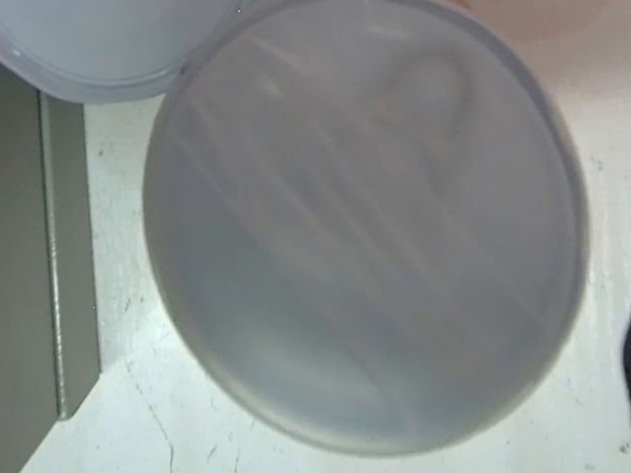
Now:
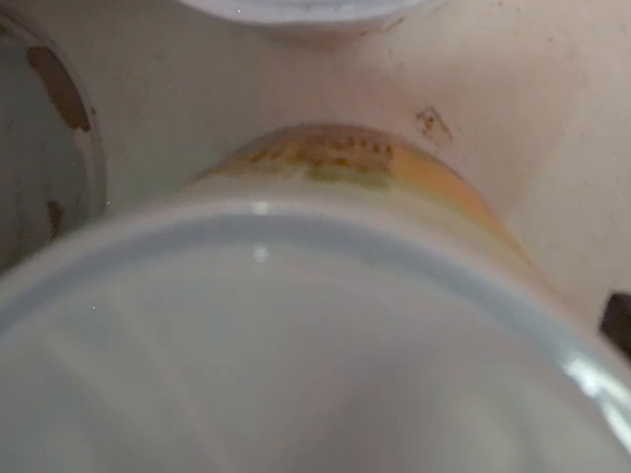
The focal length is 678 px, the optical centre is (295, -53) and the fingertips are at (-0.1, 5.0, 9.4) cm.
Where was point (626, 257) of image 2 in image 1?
out of view
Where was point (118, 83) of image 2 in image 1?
out of view
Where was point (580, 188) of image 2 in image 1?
[629, 25]
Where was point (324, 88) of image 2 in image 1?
out of view
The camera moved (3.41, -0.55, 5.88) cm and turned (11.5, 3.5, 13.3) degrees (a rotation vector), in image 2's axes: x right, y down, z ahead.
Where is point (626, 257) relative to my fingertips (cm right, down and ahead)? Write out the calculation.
Match in image 1: out of view, so can't triangulate
Depth by eye ≈ 12.5 cm
Right of the camera ≈ 6.1 cm
Down from the camera ≈ 5.4 cm
Offset = (right, down, depth) − fingertips = (6.1, 5.4, 12.5) − (-0.1, 5.0, 9.4) = (6.2, 0.4, 3.1) cm
Would closing now pinch that exact spot? no
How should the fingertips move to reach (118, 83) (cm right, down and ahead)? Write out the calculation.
Match in image 1: out of view, so can't triangulate
Depth by eye ≈ 14.0 cm
Right of the camera ≈ -3.6 cm
Down from the camera ≈ 2.6 cm
Offset = (right, down, depth) − fingertips = (-3.6, 2.6, 14.0) − (-0.1, 5.0, 9.4) = (-3.5, -2.4, 4.6) cm
Would closing now pinch that exact spot? no
